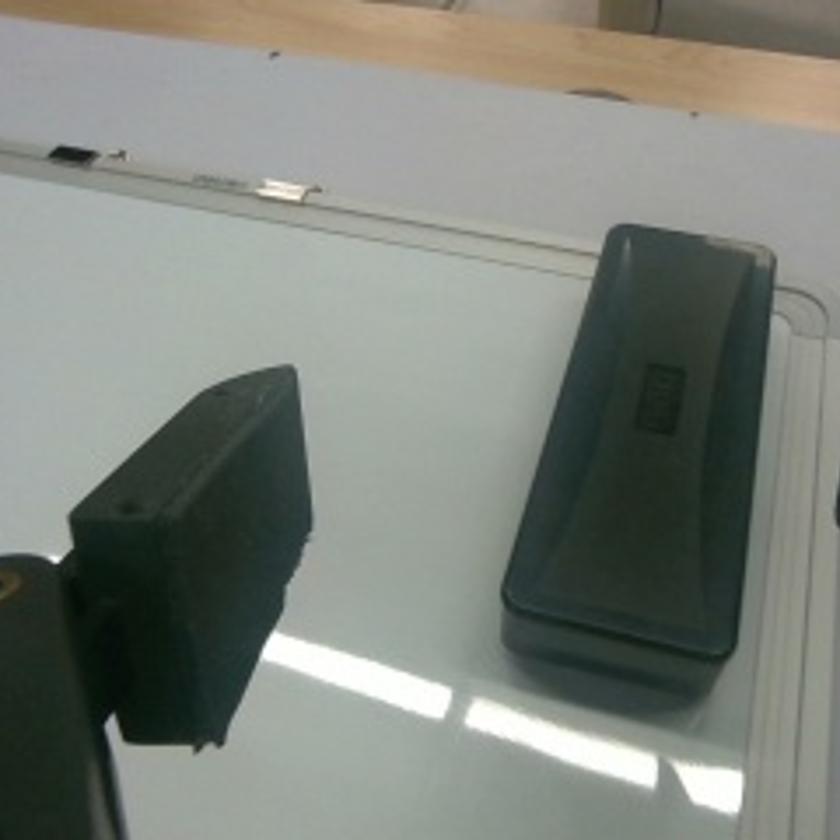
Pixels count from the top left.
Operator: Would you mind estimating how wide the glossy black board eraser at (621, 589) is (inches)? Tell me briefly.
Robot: The physical width of the glossy black board eraser at (621, 589) comes out to 2.0 in.
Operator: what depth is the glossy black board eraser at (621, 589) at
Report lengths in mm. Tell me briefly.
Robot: The z-distance from the camera to the glossy black board eraser at (621, 589) is 164 mm.
